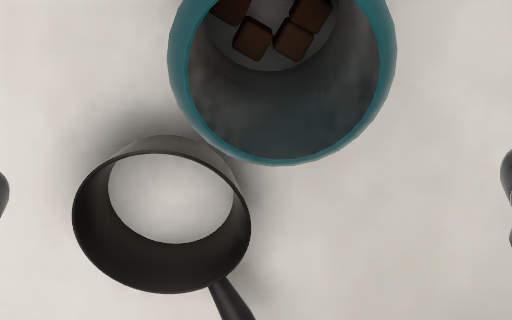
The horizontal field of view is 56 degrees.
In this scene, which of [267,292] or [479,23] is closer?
[479,23]

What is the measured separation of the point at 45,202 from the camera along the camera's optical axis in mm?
363

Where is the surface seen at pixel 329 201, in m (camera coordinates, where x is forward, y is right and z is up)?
(0.366, 0.056, -0.032)

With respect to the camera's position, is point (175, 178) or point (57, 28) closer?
point (57, 28)

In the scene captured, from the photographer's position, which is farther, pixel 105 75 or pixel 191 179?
pixel 191 179

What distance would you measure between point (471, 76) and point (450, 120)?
0.108ft

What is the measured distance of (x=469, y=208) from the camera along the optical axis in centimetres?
37.1

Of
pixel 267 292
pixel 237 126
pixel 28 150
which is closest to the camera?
pixel 237 126

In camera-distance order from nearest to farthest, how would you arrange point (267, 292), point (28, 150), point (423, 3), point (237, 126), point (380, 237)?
point (237, 126) < point (423, 3) < point (28, 150) < point (380, 237) < point (267, 292)

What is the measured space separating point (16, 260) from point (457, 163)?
0.353 metres

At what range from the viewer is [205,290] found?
0.408 meters

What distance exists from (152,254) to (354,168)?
0.168m

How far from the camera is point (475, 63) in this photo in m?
0.315

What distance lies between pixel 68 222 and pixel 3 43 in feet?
0.461

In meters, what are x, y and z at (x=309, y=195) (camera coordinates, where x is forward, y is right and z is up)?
(0.363, 0.040, -0.027)

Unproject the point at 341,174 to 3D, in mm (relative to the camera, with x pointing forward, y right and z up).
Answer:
(355, 63, -11)

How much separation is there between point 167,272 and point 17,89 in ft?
0.546

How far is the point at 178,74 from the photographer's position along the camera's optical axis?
0.596 ft

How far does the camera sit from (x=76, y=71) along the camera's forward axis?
31.4 cm

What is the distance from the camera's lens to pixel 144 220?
0.372 m

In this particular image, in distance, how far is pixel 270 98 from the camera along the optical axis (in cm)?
27.4

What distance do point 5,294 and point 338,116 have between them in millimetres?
339

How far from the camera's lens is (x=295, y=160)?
7.75 inches
